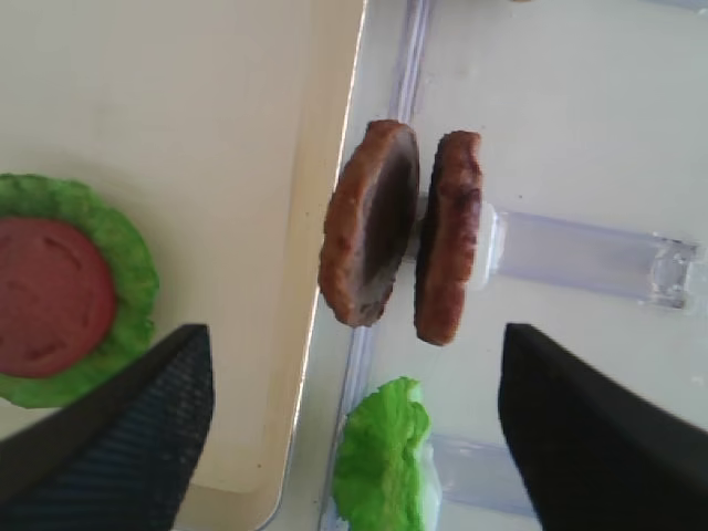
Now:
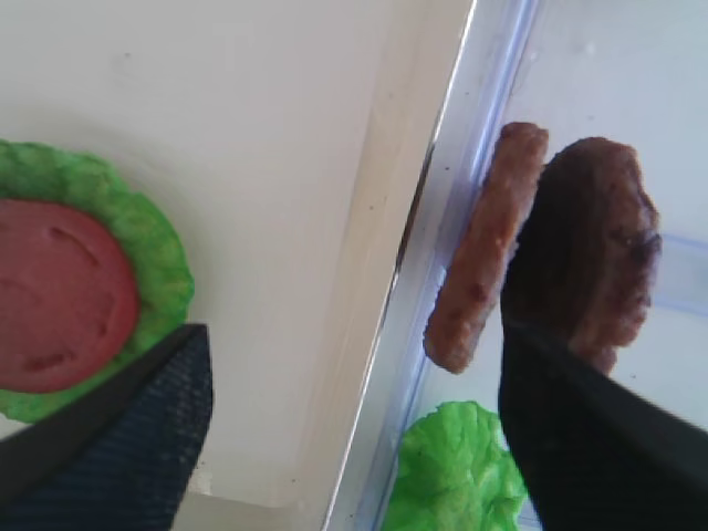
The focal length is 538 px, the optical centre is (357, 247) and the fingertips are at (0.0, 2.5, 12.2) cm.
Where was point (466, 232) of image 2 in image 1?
[332, 198]
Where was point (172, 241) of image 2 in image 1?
[139, 246]
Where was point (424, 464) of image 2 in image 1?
[370, 442]
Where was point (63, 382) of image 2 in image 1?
[55, 368]
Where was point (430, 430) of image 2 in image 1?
[374, 410]
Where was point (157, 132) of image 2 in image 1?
[131, 163]
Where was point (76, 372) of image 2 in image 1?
[66, 359]
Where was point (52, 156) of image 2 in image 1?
[46, 183]
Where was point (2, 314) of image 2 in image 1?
[7, 311]
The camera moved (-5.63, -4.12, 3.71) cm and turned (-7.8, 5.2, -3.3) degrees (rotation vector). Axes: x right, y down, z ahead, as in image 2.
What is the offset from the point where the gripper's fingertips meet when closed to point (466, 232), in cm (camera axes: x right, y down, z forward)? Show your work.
Match in image 1: (332, 198)
Lens distortion: small
Without the rotation = (332, 198) rotated by (7.8, -5.2, 3.3) degrees = (287, 119)
Shift in x = 287 - 466 = -179 px
Pixels from centre = 287 - 357 = -70 px
Depth = (focal length * move right - pixels from centre * move ahead) / shift = (538 * (-5.63) - (-70) * 3.71) / (-179) = (-3028.94 - (-259.7)) / (-179) = -2769.24 / (-179) = 15.5 cm
Right of the camera = (x - centre x) * depth / focal length = (466 - 357) * 15.5 / 538 = 3.1 cm
Down from the camera = (y - centre y) * depth / focal length = (232 - 247) * 15.5 / 538 = -0.4 cm
From the fingertips = (right, down, depth) - fingertips = (3.1, -0.4, 15.5) - (0.0, 2.5, 12.2) = (3.1, -2.9, 3.3) cm
If I closed now, would that point be between the fingertips? no
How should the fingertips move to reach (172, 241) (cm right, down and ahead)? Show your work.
Match in image 1: (139, 246)
Lens distortion: small
Without the rotation = (139, 246) rotated by (7.8, -5.2, 3.3) degrees = (79, 156)
Shift in x = 79 - 172 = -93 px
Pixels from centre = 79 - 357 = -278 px
Depth = (focal length * move right - pixels from centre * move ahead) / shift = (538 * (-5.63) - (-278) * 3.71) / (-93) = (-3028.94 - (-1031.38)) / (-93) = -1997.56 / (-93) = 21.5 cm
Right of the camera = (x - centre x) * depth / focal length = (172 - 357) * 21.5 / 538 = -7.4 cm
Down from the camera = (y - centre y) * depth / focal length = (241 - 247) * 21.5 / 538 = -0.2 cm
From the fingertips = (right, down, depth) - fingertips = (-7.4, -0.2, 21.5) - (0.0, 2.5, 12.2) = (-7.4, -2.7, 9.3) cm
If I closed now, would that point be between the fingertips? no
